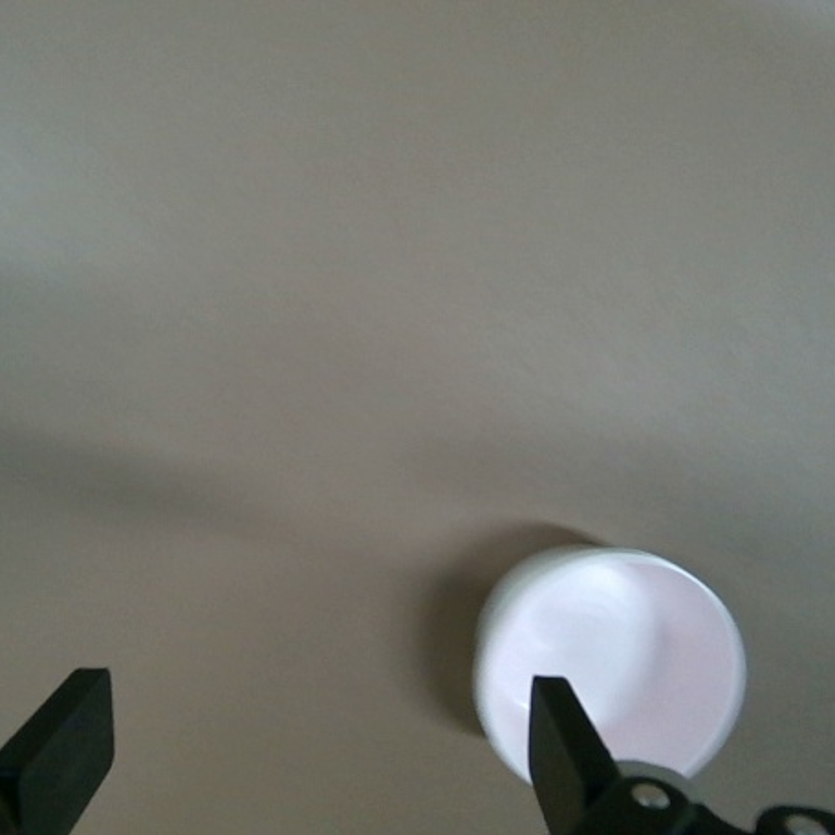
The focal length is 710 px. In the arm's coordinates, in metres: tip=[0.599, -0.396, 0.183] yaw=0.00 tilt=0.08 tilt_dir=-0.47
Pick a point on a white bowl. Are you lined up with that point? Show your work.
White bowl: pixel (614, 621)
Where the gripper would land: (319, 531)
Error right in the picture: about 0.140 m
Error up in the picture: about -0.045 m
Picture right, in the arm's axes = (cos(yaw), sin(yaw)) = (cos(0.00), sin(0.00)) = (1.000, 0.000)
Picture up, in the arm's axes = (-sin(yaw), cos(yaw)) = (0.000, 1.000)
Move = error right * picture right + error up * picture up = 0.140 * (1.000, 0.000) + (-0.045) * (0.000, 1.000) = (0.140, -0.045) m
New position = tip + move = (0.599, -0.396) + (0.140, -0.045) = (0.739, -0.441) m
Distance to move = sqrt(0.140^2 + (-0.045)^2) = 0.147 m
Lined up (within 0.02 m)? 0.147 >= 0.02, so no
